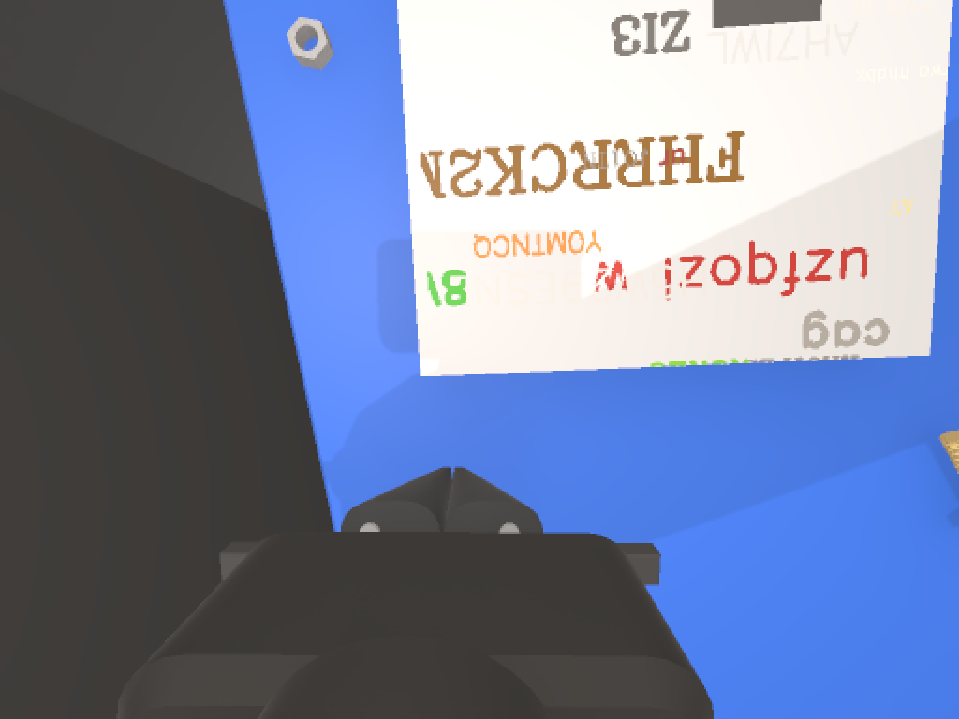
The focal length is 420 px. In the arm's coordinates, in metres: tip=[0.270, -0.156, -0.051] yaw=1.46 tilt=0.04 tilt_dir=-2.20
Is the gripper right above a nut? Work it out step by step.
Nut: pixel (302, 36)
Going straight down, the gripper lands at: (457, 468)
Gap right in the image ~ -0.054 m
Gap up in the image ~ 0.161 m
Image right, in the arm's axes = (cos(yaw), sin(yaw)) = (cos(1.46), sin(1.46)) = (0.111, 0.994)
Image up, in the arm's axes = (-sin(yaw), cos(yaw)) = (-0.994, 0.111)
Move = gap right * image right + gap up * image up = -0.054 * (0.111, 0.994) + 0.161 * (-0.994, 0.111) = (-0.166, -0.036) m
Goal = tip + move = (0.270, -0.156) + (-0.166, -0.036) = (0.104, -0.192) m
Length of the move = sqrt((-0.166)**2 + (-0.036)**2) = 0.170 m
Lined up (within 0.02 m)? 0.170 >= 0.02, so no
